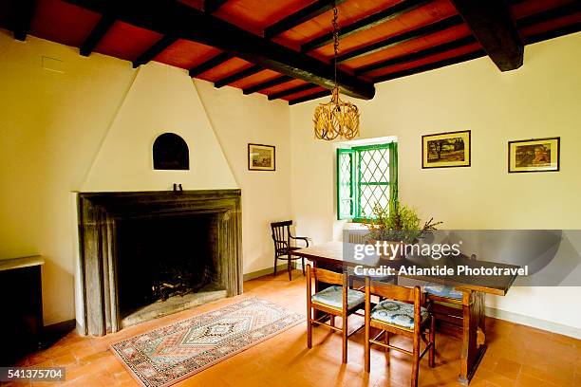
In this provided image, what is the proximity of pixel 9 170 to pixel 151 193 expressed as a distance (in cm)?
118

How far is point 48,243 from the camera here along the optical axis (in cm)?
298

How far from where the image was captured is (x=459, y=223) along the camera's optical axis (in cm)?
349

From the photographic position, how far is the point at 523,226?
10.2 ft

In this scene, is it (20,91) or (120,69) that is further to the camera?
(120,69)

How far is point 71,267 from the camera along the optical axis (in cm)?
311

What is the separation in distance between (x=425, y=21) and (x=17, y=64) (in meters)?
3.60

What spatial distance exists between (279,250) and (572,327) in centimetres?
332

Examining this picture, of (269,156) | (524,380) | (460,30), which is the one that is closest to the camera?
(524,380)

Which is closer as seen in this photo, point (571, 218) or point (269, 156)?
point (571, 218)

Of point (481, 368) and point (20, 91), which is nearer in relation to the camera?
point (481, 368)

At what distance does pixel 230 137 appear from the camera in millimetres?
4371

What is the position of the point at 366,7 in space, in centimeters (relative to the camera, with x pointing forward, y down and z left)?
(243, -145, -59)

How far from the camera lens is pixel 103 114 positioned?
3.26 metres

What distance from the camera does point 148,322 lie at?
3.29 meters

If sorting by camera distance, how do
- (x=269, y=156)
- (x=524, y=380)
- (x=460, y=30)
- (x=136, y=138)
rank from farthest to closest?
(x=269, y=156) > (x=136, y=138) > (x=460, y=30) > (x=524, y=380)

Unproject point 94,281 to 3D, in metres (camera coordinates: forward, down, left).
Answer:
(3.00, 0.84, 1.88)

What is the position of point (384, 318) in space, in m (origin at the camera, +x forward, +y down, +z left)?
(2.25, 0.90, -0.68)

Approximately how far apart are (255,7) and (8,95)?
232 centimetres

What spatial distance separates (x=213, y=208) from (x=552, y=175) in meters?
3.56

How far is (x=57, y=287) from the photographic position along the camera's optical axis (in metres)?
3.04

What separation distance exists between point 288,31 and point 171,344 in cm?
298

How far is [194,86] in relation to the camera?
12.5 feet
